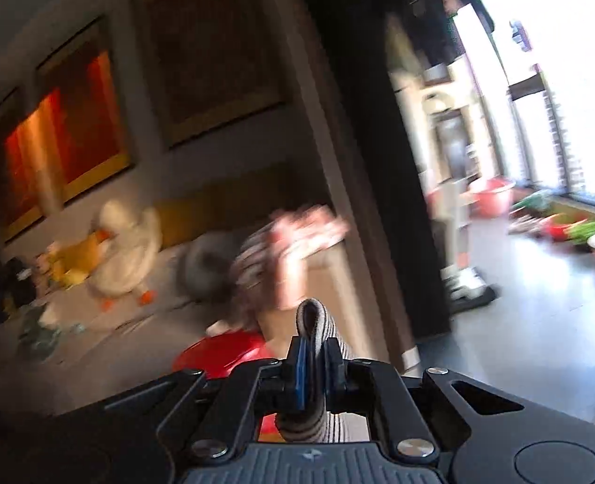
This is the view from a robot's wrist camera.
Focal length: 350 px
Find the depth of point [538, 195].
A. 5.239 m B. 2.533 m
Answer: B
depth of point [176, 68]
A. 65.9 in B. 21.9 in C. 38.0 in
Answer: A
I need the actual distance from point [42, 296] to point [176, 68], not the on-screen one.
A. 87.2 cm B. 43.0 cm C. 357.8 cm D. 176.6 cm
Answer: D
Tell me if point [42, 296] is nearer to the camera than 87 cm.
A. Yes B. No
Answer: B
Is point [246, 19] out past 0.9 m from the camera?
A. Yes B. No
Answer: A
